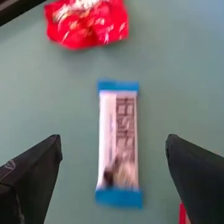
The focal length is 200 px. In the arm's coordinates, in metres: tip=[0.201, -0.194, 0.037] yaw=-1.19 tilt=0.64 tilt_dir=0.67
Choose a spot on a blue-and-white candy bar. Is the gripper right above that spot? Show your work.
Blue-and-white candy bar: pixel (119, 142)
Where the gripper would land: (125, 152)
Error right in the image ≈ -0.005 m
Error up in the image ≈ 0.009 m
Image right, in the arm's axes = (cos(yaw), sin(yaw)) = (cos(-1.19), sin(-1.19)) = (0.372, -0.928)
Image up, in the arm's axes = (-sin(yaw), cos(yaw)) = (0.928, 0.372)
Move = error right * image right + error up * image up = -0.005 * (0.372, -0.928) + 0.009 * (0.928, 0.372) = (0.006, 0.008) m
New position = tip + move = (0.201, -0.194) + (0.006, 0.008) = (0.207, -0.186) m
Distance to move = sqrt(0.006^2 + 0.008^2) = 0.010 m
Lined up (within 0.02 m)? 0.010 < 0.02, so yes
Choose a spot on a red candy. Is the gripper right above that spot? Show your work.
Red candy: pixel (85, 22)
Where the gripper would land: (125, 152)
Error right in the image ≈ -0.031 m
Error up in the image ≈ 0.115 m
Image right, in the arm's axes = (cos(yaw), sin(yaw)) = (cos(-1.19), sin(-1.19)) = (0.372, -0.928)
Image up, in the arm's axes = (-sin(yaw), cos(yaw)) = (0.928, 0.372)
Move = error right * image right + error up * image up = -0.031 * (0.372, -0.928) + 0.115 * (0.928, 0.372) = (0.095, 0.072) m
New position = tip + move = (0.201, -0.194) + (0.095, 0.072) = (0.296, -0.122) m
Distance to move = sqrt(0.095^2 + 0.072^2) = 0.119 m
Lined up (within 0.02 m)? 0.119 >= 0.02, so no
